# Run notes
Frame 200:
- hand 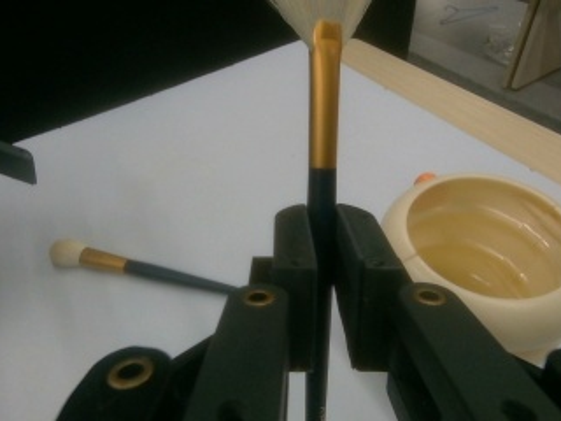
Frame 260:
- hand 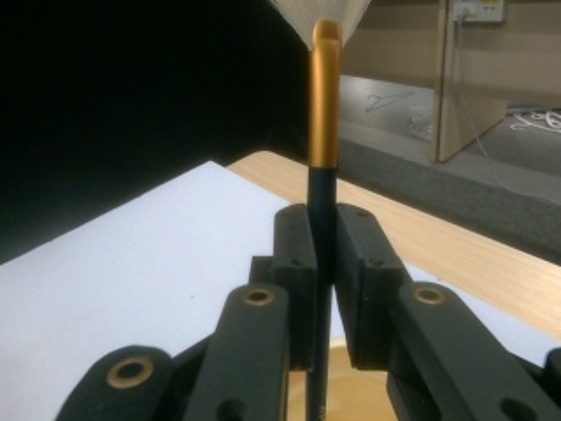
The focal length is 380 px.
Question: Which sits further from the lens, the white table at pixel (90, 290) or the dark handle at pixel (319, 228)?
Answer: the white table

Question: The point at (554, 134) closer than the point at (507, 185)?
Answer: nope

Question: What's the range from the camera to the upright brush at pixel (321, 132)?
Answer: 3.3 inches

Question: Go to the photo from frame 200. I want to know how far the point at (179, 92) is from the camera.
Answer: 20.7 inches

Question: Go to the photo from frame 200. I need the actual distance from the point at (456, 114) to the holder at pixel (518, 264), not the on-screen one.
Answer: 10.8 inches

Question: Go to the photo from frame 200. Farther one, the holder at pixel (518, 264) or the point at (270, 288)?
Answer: the holder at pixel (518, 264)

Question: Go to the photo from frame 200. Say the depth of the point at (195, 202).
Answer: 14.7 inches

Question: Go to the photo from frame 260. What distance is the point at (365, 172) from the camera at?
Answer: 77.3 inches

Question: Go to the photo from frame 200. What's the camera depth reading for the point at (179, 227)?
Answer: 13.8 inches

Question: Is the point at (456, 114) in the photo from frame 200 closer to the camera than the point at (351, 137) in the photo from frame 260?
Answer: yep

